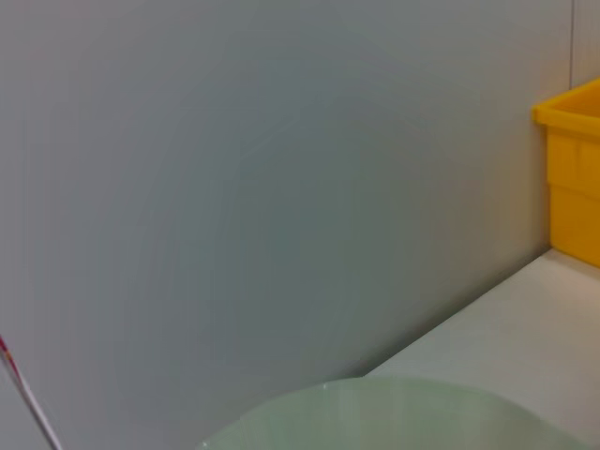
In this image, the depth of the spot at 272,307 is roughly 0.314 m.
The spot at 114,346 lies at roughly 0.267 m from the camera.
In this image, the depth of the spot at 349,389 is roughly 0.285 m.
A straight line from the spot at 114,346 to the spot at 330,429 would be 0.111 m long.
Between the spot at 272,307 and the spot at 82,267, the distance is 0.107 m.
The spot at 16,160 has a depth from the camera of 0.223 m.
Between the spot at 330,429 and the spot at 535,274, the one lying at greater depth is the spot at 535,274.
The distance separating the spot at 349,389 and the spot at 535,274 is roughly 0.212 m.
